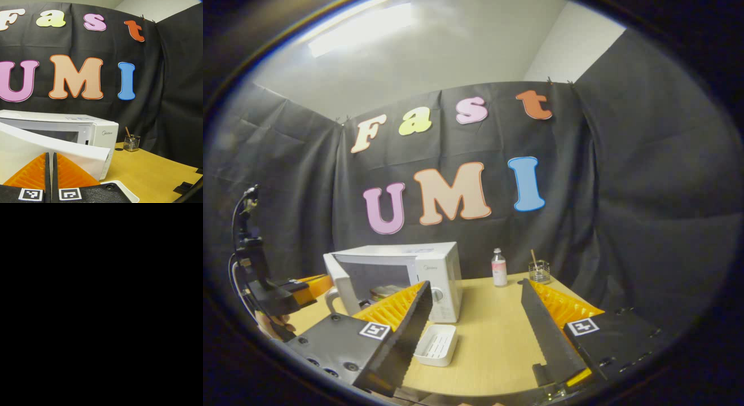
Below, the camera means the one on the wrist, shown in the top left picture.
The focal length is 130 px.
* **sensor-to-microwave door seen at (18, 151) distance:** 14.7 cm
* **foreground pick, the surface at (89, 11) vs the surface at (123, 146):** the surface at (123, 146)
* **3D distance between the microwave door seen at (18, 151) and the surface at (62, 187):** 11.5 cm
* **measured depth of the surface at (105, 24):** 92.5 cm
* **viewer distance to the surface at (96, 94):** 83.2 cm
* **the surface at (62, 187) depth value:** 7.9 cm
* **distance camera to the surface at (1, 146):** 15.4 cm
